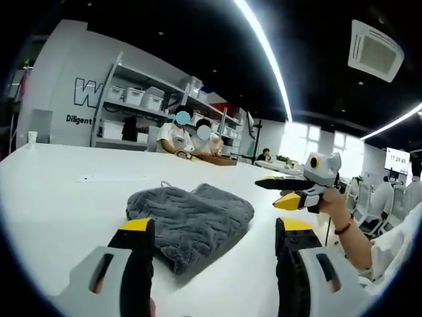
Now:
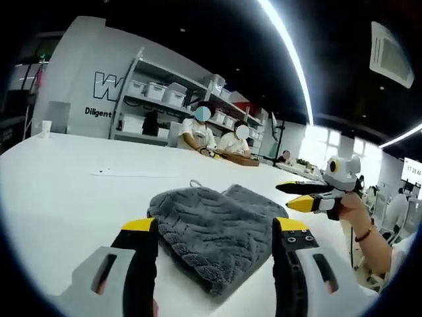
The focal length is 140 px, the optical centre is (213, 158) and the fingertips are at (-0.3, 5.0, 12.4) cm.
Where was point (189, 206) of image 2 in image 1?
[158, 202]
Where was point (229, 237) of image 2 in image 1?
[190, 226]
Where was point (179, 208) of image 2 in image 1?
[150, 204]
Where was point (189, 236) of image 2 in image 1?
[157, 226]
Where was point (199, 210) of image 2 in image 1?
[167, 205]
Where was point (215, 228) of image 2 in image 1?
[179, 220]
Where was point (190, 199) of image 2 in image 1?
[160, 196]
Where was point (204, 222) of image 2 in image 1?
[171, 215]
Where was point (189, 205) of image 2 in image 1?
[158, 202]
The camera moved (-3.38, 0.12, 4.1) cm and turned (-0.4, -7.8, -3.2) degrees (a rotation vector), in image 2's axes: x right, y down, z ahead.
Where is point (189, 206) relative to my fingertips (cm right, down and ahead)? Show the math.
Match in image 1: (158, 202)
Lens distortion: too large to triangulate
Depth ~ 19.2 cm
Right of the camera ~ -3.4 cm
Down from the camera ~ 6.9 cm
From the fingertips = (right, down, depth) - fingertips = (-3.4, 6.9, 19.2) - (-0.3, 5.0, 12.4) = (-3.1, 1.9, 6.8) cm
Between the fingers? no
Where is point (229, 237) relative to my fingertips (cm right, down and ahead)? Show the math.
Match in image 1: (190, 226)
Lens distortion: too large to triangulate
Depth ~ 15.0 cm
Right of the camera ~ 2.0 cm
Down from the camera ~ 9.6 cm
From the fingertips = (right, down, depth) - fingertips = (2.0, 9.6, 15.0) - (-0.3, 5.0, 12.4) = (2.3, 4.6, 2.6) cm
Between the fingers? no
